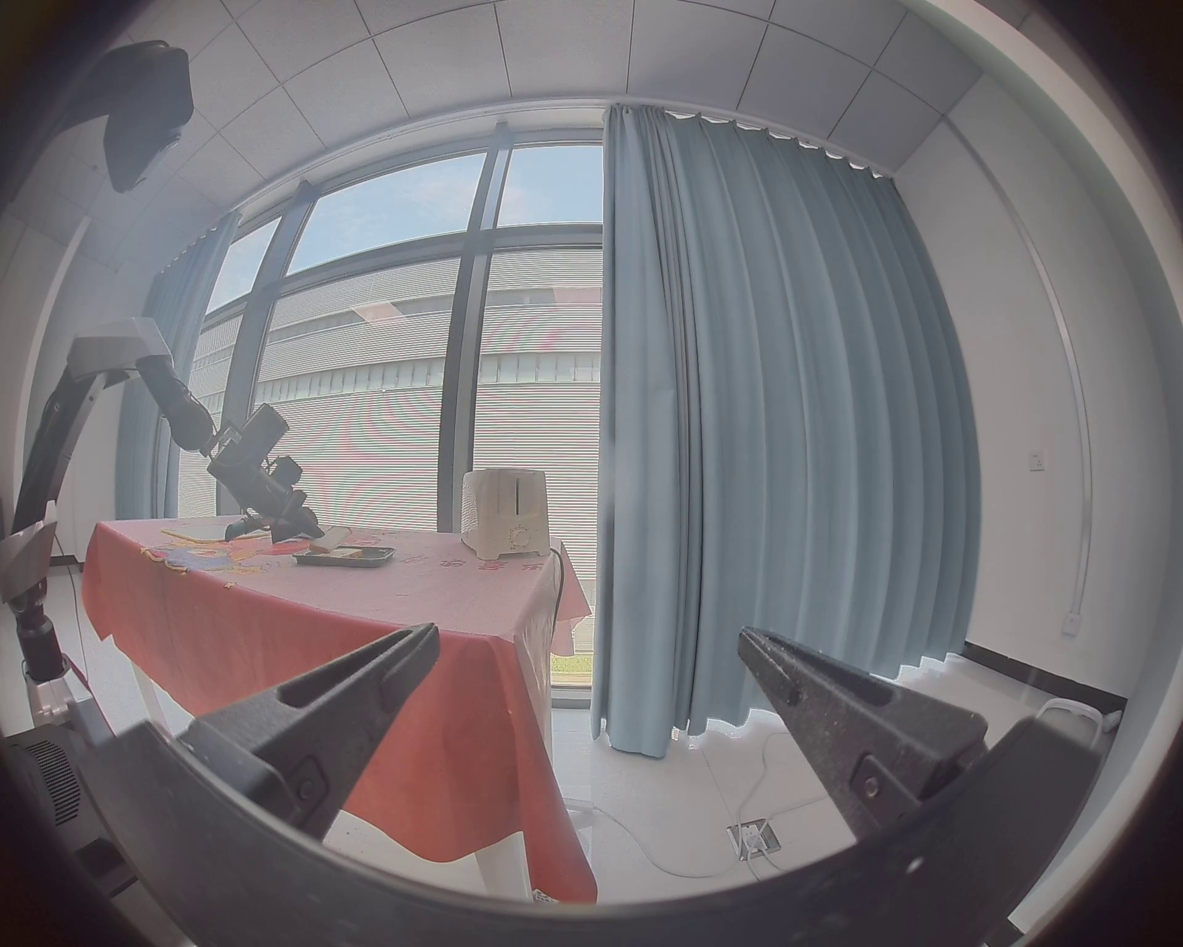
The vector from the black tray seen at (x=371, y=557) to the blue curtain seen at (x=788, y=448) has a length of 1.189 meters.
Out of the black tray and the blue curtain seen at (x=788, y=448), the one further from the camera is the blue curtain.
